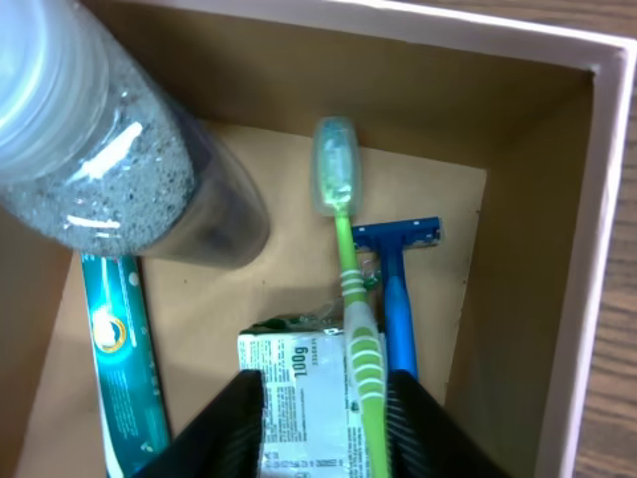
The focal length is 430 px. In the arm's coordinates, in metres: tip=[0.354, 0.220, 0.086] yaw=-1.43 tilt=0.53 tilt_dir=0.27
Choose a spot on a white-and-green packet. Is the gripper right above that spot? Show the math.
White-and-green packet: at (301, 400)
Where the gripper would land: (330, 349)
Error right in the image ≈ -0.011 m
Error up in the image ≈ -0.019 m
Image right, in the arm's axes = (cos(yaw), sin(yaw)) = (cos(-1.43), sin(-1.43)) = (0.140, -0.990)
Image up, in the arm's axes = (-sin(yaw), cos(yaw)) = (0.990, 0.140)
Move = error right × image right + error up × image up = -0.011 × (0.140, -0.990) + (-0.019) × (0.990, 0.140) = (-0.020, 0.008) m
Goal = tip + move = (0.354, 0.220) + (-0.020, 0.008) = (0.334, 0.228) m
Length of the move = √((-0.020)² + 0.008²) = 0.022 m
Lined up (within 0.02 m)? 0.022 ≥ 0.02, so no
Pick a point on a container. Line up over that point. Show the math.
Container: at (607, 199)
Where the gripper would land: (330, 349)
Error right in the image ≈ 0.059 m
Error up in the image ≈ 0.042 m
Image right, in the arm's axes = (cos(yaw), sin(yaw)) = (cos(-1.43), sin(-1.43)) = (0.140, -0.990)
Image up, in the arm's axes = (-sin(yaw), cos(yaw)) = (0.990, 0.140)
Move = error right × image right + error up × image up = 0.059 × (0.140, -0.990) + 0.042 × (0.990, 0.140) = (0.050, -0.053) m
Goal = tip + move = (0.354, 0.220) + (0.050, -0.053) = (0.404, 0.167) m
Length of the move = √(0.050² + (-0.053)²) = 0.073 m
Lined up to begin with (within 0.02 m)? 0.073 ≥ 0.02, so no
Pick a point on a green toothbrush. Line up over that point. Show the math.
Green toothbrush: at (348, 266)
Where the gripper would land: (330, 349)
Error right in the image ≈ 0.006 m
Error up in the image ≈ 0.030 m
Image right, in the arm's axes = (cos(yaw), sin(yaw)) = (cos(-1.43), sin(-1.43)) = (0.140, -0.990)
Image up, in the arm's axes = (-sin(yaw), cos(yaw)) = (0.990, 0.140)
Move = error right × image right + error up × image up = 0.006 × (0.140, -0.990) + 0.030 × (0.990, 0.140) = (0.031, -0.002) m
Goal = tip + move = (0.354, 0.220) + (0.031, -0.002) = (0.385, 0.218) m
Length of the move = √(0.031² + (-0.002)²) = 0.031 m
Lined up to begin with (within 0.02 m)? 0.031 ≥ 0.02, so no
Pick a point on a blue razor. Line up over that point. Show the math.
Blue razor: at (398, 286)
Where the gripper would land: (330, 349)
Error right in the image ≈ 0.027 m
Error up in the image ≈ 0.024 m
Image right, in the arm's axes = (cos(yaw), sin(yaw)) = (cos(-1.43), sin(-1.43)) = (0.140, -0.990)
Image up, in the arm's axes = (-sin(yaw), cos(yaw)) = (0.990, 0.140)
Move = error right × image right + error up × image up = 0.027 × (0.140, -0.990) + 0.024 × (0.990, 0.140) = (0.028, -0.023) m
Goal = tip + move = (0.354, 0.220) + (0.028, -0.023) = (0.382, 0.197) m
Length of the move = √(0.028² + (-0.023)²) = 0.036 m
Lined up to begin with (within 0.02 m)? 0.036 ≥ 0.02, so no
